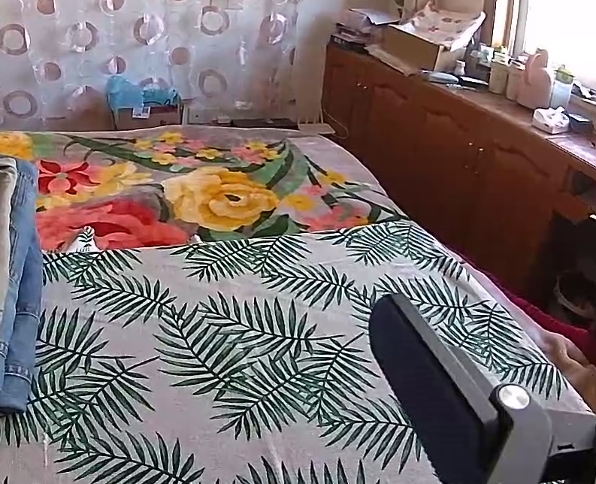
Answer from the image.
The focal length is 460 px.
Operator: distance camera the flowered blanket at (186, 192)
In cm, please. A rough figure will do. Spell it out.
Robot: one hundred seventeen centimetres
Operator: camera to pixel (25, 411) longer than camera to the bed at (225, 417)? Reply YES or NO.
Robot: NO
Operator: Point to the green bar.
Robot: green bar not found
